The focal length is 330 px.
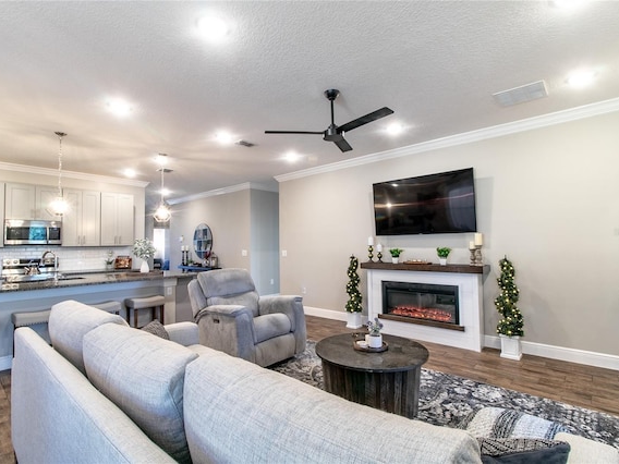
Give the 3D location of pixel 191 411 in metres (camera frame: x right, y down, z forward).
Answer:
(-0.32, 0.49, 0.90)

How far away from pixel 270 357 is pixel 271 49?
2762mm

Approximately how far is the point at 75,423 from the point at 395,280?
13.8 feet

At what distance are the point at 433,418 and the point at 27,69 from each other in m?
4.03

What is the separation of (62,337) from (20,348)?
32 centimetres

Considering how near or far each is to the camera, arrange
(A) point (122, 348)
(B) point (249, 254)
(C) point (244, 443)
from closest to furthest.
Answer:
(C) point (244, 443) < (A) point (122, 348) < (B) point (249, 254)

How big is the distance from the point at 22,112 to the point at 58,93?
758mm

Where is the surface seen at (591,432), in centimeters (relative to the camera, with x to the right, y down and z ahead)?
(190, 136, 225)

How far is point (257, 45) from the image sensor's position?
2.28m

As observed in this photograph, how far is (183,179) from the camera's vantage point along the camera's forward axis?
6.63 meters

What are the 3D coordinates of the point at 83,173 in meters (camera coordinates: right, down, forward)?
(-4.05, -1.04, 5.81)

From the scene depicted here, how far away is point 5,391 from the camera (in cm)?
297

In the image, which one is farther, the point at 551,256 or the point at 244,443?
the point at 551,256

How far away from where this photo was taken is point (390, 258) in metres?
5.01

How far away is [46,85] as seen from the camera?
2.72 metres

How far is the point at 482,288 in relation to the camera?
411 cm

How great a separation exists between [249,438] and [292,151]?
445 centimetres

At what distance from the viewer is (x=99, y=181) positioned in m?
6.09

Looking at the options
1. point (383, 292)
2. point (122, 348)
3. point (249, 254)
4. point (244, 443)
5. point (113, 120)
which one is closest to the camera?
point (244, 443)

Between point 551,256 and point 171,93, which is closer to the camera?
point 171,93

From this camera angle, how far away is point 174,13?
194 centimetres

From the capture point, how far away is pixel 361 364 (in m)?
2.26

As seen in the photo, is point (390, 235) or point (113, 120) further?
point (390, 235)
